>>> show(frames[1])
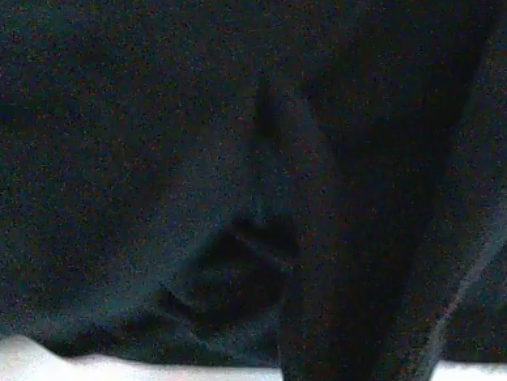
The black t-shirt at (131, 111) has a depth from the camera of 20.0 cm.
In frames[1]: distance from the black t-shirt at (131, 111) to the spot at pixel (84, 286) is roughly 6.6 cm
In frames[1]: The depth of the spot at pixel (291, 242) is 18.8 cm.
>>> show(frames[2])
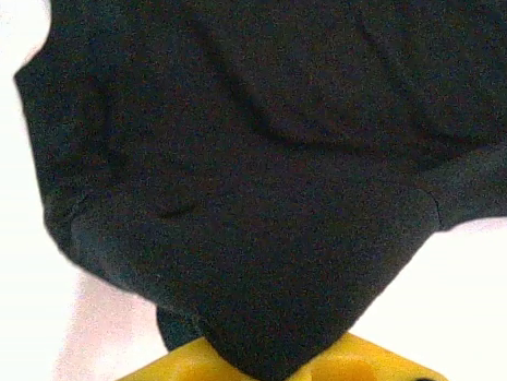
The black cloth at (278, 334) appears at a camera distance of 8.1 cm.
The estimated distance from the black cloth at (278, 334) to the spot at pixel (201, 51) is 31.5 cm.
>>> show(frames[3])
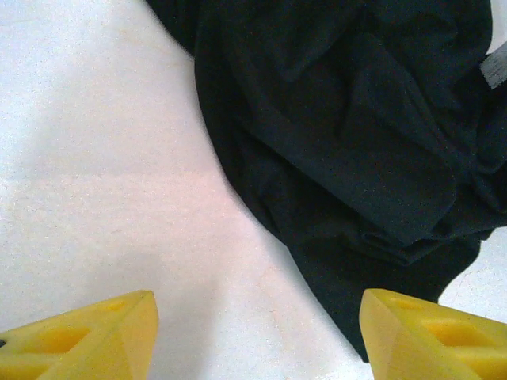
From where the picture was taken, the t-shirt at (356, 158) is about 17.8 cm away.
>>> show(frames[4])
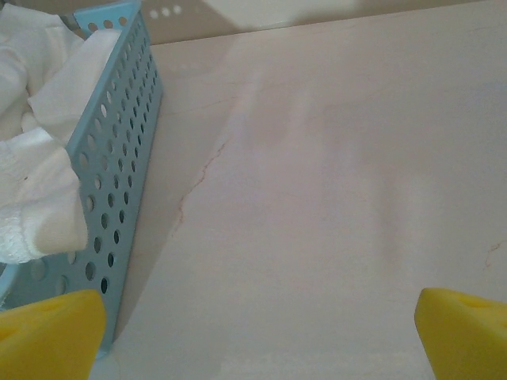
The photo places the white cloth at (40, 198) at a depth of 10.6 cm.
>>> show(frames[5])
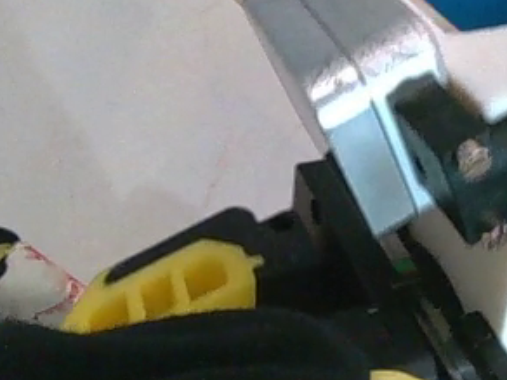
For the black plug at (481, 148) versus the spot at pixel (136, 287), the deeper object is the spot at pixel (136, 287).
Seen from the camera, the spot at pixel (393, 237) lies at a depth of 15.8 cm.
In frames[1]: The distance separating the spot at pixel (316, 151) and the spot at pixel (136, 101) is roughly 7.0 cm.
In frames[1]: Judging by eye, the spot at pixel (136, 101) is 20.1 cm from the camera.
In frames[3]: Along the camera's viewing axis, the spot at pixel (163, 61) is 18.4 cm out.
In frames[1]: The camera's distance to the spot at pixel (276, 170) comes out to 19.5 cm.
